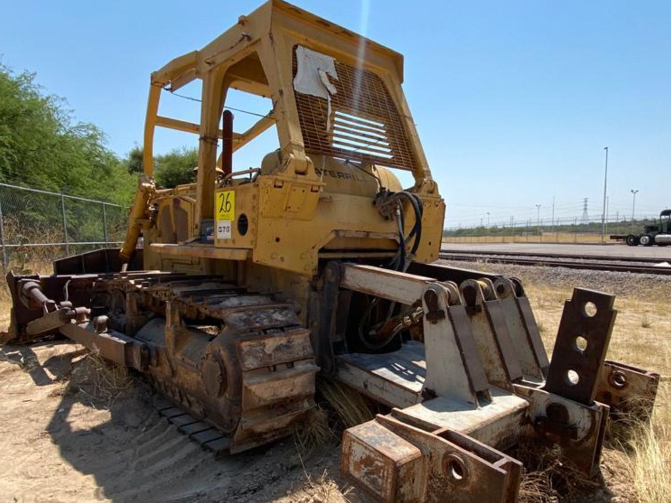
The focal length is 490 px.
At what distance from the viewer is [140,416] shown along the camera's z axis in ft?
13.6

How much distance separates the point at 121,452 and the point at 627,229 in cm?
7061

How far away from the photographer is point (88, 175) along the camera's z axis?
54.9 feet

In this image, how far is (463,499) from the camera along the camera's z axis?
1739 millimetres

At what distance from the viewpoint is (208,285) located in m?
4.00

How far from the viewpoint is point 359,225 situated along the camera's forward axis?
12.6 feet

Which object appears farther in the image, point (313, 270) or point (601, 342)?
point (313, 270)

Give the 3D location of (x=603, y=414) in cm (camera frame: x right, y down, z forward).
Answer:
(134, 81, 235)

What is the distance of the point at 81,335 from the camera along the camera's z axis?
194 inches

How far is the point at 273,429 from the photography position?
3106mm

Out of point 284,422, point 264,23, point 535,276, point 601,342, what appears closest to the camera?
point 601,342

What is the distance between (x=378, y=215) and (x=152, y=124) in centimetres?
308

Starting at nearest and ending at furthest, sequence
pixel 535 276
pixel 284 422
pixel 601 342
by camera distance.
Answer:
pixel 601 342 < pixel 284 422 < pixel 535 276

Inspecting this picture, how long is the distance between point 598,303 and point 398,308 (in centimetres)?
201

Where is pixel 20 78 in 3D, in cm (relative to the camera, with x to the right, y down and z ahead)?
(-907, -496, 1475)

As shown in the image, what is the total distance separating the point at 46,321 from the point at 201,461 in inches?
129

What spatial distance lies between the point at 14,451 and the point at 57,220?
10478 mm

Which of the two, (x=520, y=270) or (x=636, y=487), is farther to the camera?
(x=520, y=270)

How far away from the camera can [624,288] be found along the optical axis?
36.5ft

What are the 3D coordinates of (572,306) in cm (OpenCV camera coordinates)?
(126, 29, 254)

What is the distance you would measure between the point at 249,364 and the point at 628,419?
2.43 meters

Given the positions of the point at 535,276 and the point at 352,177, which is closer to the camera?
the point at 352,177

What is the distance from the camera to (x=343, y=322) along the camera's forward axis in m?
3.81
